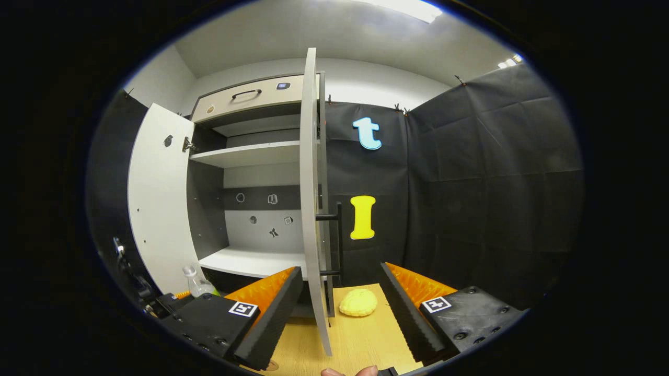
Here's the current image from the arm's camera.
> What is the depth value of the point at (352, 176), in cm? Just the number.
110.1
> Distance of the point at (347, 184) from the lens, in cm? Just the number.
108.9
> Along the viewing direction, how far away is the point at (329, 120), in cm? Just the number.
112.5
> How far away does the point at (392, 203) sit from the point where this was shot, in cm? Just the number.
113.1
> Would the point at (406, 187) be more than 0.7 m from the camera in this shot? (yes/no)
yes
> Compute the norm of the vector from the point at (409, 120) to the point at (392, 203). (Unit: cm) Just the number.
79.4
